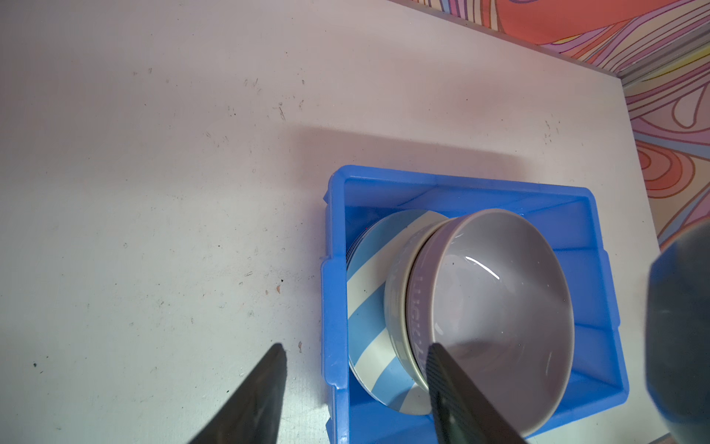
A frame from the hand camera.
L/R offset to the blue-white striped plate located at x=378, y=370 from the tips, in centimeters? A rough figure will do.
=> right by 2
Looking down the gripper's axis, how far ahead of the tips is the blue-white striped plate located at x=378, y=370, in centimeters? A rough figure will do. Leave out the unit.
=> 9
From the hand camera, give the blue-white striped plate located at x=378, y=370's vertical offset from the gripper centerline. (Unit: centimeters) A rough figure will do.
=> down by 15
